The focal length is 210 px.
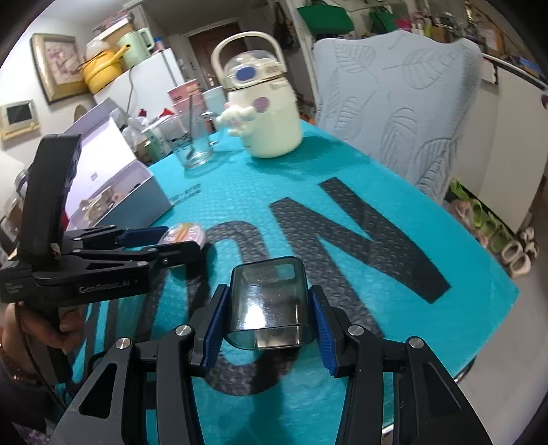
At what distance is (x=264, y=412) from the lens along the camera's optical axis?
0.091 m

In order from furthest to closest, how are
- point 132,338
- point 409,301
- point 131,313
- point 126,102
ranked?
point 126,102
point 131,313
point 132,338
point 409,301

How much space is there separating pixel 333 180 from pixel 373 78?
274 millimetres

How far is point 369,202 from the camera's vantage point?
185mm

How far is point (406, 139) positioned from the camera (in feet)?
0.823

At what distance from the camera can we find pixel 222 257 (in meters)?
0.193

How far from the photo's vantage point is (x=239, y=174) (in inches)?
11.69

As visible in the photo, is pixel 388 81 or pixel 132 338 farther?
pixel 388 81

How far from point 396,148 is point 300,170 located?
176 millimetres

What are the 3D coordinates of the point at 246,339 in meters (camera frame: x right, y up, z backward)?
(-0.013, -0.060, -0.107)

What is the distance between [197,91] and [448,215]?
0.577 metres

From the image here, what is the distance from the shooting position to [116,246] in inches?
6.72

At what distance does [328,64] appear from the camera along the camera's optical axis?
1.223 feet

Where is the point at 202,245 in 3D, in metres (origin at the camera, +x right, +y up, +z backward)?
(-0.060, -0.011, -0.183)

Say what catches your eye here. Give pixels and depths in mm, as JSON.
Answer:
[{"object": "leaf-patterned chair cover", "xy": [404, 96], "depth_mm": 230}, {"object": "smoky translucent rectangular case", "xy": [271, 305], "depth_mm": 96}]

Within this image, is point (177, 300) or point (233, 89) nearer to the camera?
point (177, 300)

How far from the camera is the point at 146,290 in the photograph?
112 millimetres

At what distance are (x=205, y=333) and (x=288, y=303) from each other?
4.1cm
